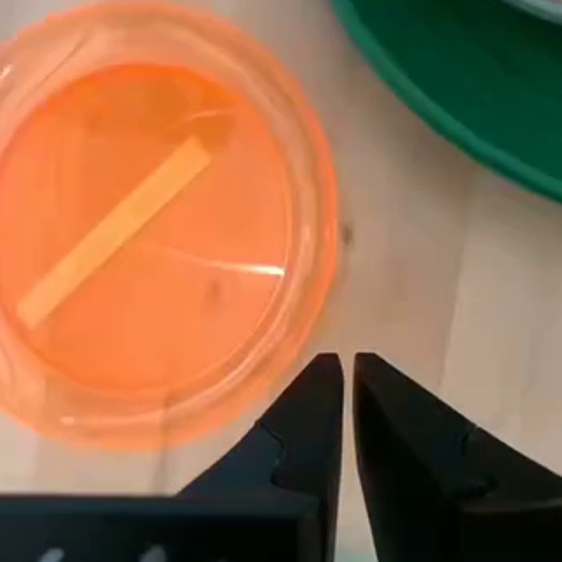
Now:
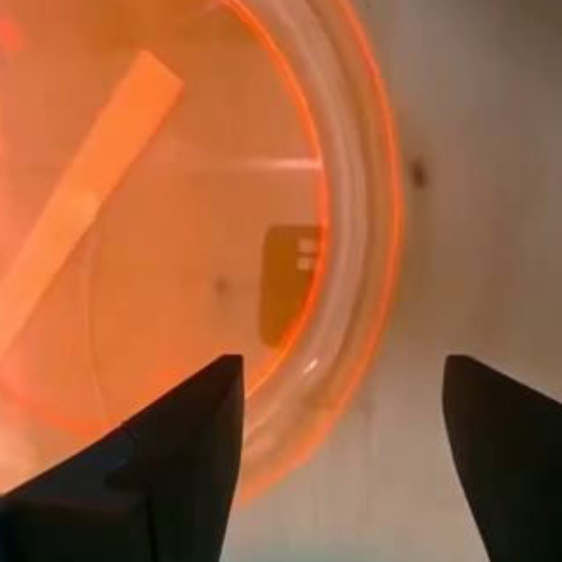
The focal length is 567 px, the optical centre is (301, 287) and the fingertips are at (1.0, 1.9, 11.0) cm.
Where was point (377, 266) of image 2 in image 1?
[314, 288]
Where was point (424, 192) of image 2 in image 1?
[349, 245]
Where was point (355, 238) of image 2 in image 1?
[303, 269]
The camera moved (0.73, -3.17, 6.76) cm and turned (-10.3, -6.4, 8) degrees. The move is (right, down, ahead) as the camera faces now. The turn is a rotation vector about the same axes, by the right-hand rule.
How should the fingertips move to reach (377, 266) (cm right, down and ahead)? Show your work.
Same point in image 1: (314, 288)
Lens distortion: small
Without the rotation = (314, 288) rotated by (10.3, 6.4, -8) degrees = (371, 178)
Parallax in y = 178 − 266 = -88 px
Pixels from centre = 178 − 287 = -109 px
Depth = (focal length × move down − pixels from centre × move ahead) ÷ parallax = (567 × (-3.17) − (-109) × 6.76) ÷ (-88) = (-1797.39 − (-736.84)) ÷ (-88) = -1060.55 ÷ (-88) = 12.1 cm
Right of the camera = (x − centre x) × depth ÷ focal length = (377 − 301) × 12.1 ÷ 567 = 1.6 cm
Down from the camera = (y − centre y) × depth ÷ focal length = (266 − 287) × 12.1 ÷ 567 = -0.4 cm
Offset = (right, down, depth) − fingertips = (1.6, -0.4, 12.1) − (1.0, 1.9, 11.0) = (0.6, -2.3, 1.1) cm
Between the fingers? no
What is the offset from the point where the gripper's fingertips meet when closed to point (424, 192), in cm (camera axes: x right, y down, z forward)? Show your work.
Same point in image 1: (349, 245)
Lens distortion: small
Without the rotation = (349, 245) rotated by (10.3, 6.4, -8) degrees = (402, 127)
Parallax in y = 127 − 192 = -65 px
Pixels from centre = 127 − 287 = -160 px
Depth = (focal length × move down − pixels from centre × move ahead) ÷ parallax = (567 × (-3.17) − (-160) × 6.76) ÷ (-65) = (-1797.39 − (-1081.6)) ÷ (-65) = -715.79 ÷ (-65) = 11.0 cm
Right of the camera = (x − centre x) × depth ÷ focal length = (424 − 301) × 11.0 ÷ 567 = 2.4 cm
Down from the camera = (y − centre y) × depth ÷ focal length = (192 − 287) × 11.0 ÷ 567 = -1.8 cm
Offset = (right, down, depth) − fingertips = (2.4, -1.8, 11.0) − (1.0, 1.9, 11.0) = (1.4, -3.7, 0.0) cm
Between the fingers? no
